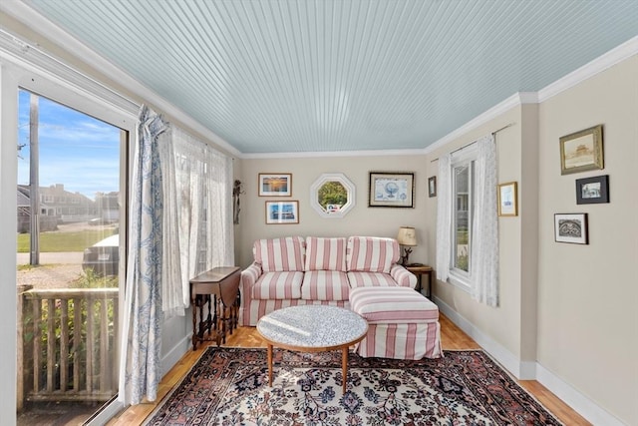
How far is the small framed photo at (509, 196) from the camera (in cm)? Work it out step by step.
Endpoints: (507, 182), (508, 216)
True size ≈ 29.6 cm
Apparent size = √((508 - 507)² + (216 - 182)²) = 34 px
Focal length ≈ 280 px
Depth = focal length × true size / apparent size = 280 × 29.6 / 34 = 243.8 cm
